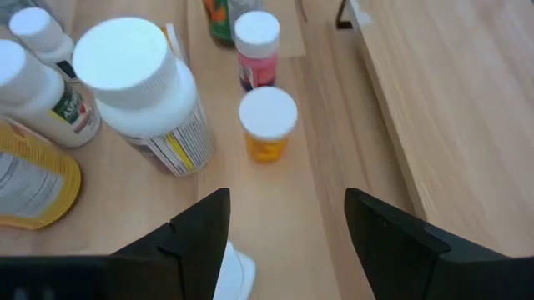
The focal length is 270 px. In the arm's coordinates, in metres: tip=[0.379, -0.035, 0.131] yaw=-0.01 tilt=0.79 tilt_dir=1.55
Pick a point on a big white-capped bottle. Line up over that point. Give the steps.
Big white-capped bottle: pixel (138, 92)
Spot straight below the gripper: (276, 239)
Offset right in the picture: about -0.080 m
Offset up in the picture: about 0.061 m
Picture right, in the arm's axes = (cos(yaw), sin(yaw)) = (cos(-0.01), sin(-0.01)) = (1.000, -0.010)
Picture up, in the arm's axes = (-sin(yaw), cos(yaw)) = (0.010, 1.000)
Move = offset right * picture right + offset up * picture up = -0.080 * (1.000, -0.010) + 0.061 * (0.010, 1.000) = (-0.079, 0.062) m
Goal = tip + move = (0.379, -0.035) + (-0.079, 0.062) = (0.300, 0.027) m
Distance to move = sqrt((-0.079)^2 + 0.062^2) = 0.100 m
Lined up to begin with (within 0.02 m)? 0.100 >= 0.02, so no
